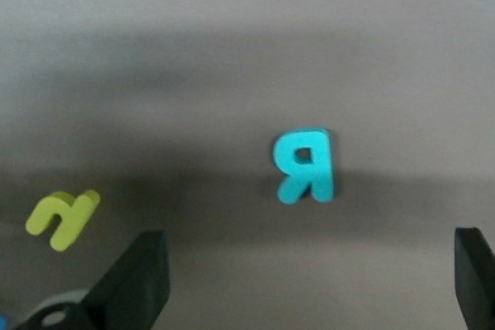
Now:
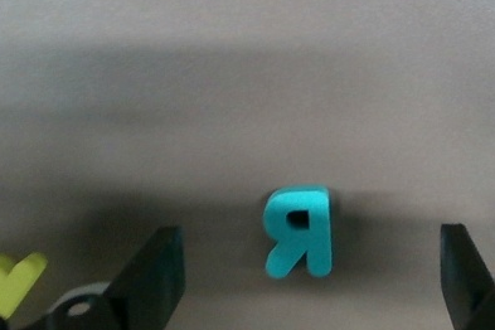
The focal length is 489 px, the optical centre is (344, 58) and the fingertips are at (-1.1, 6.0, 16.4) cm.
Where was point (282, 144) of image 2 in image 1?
[288, 94]
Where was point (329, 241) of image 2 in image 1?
[330, 172]
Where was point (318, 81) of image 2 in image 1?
[315, 40]
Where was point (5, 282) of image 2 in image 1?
[70, 212]
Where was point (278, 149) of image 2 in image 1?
[285, 98]
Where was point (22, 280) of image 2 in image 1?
[82, 210]
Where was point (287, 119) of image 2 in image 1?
[291, 73]
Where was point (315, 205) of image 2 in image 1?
[317, 143]
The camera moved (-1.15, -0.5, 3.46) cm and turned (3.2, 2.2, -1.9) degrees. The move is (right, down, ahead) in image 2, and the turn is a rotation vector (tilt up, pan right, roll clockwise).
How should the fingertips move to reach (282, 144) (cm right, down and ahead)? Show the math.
Same point in image 1: (288, 94)
Lens distortion: small
With the camera's turn undone = (288, 94) rotated by (-3.2, -2.2, 1.9) degrees = (267, 120)
Parallax in y = 120 - 144 = -24 px
Pixels from centre = 120 - 58 = 62 px
Depth = (focal length * move down - pixels from centre * move ahead) / parallax = (489 * (-0.5) - 62 * 3.46) / (-24) = (-244.5 - 214.52) / (-24) = -459.02 / (-24) = 19.1 cm
Right of the camera = (x - centre x) * depth / focal length = (282 - 344) * 19.1 / 489 = -2.4 cm
Down from the camera = (y - centre y) * depth / focal length = (144 - 58) * 19.1 / 489 = 3.4 cm
Offset = (right, down, depth) - fingertips = (-2.4, 3.4, 19.1) - (-1.1, 6.0, 16.4) = (-1.3, -2.6, 2.7) cm
If I closed now, would that point be between the fingertips? no
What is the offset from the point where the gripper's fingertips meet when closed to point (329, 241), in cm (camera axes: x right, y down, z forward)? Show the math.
Same point in image 1: (330, 172)
Lens distortion: small
With the camera's turn undone = (330, 172) rotated by (-3.2, -2.2, 1.9) degrees = (307, 201)
Parallax in y = 201 - 241 = -40 px
Pixels from centre = 201 - 58 = 143 px
Depth = (focal length * move down - pixels from centre * move ahead) / parallax = (489 * (-0.5) - 143 * 3.46) / (-40) = (-244.5 - 494.78) / (-40) = -739.28 / (-40) = 18.5 cm
Right of the camera = (x - centre x) * depth / focal length = (329 - 344) * 18.5 / 489 = -0.6 cm
Down from the camera = (y - centre y) * depth / focal length = (241 - 58) * 18.5 / 489 = 6.9 cm
Offset = (right, down, depth) - fingertips = (-0.6, 6.9, 18.5) - (-1.1, 6.0, 16.4) = (0.5, 0.9, 2.1) cm
If I closed now, would that point be between the fingertips? no
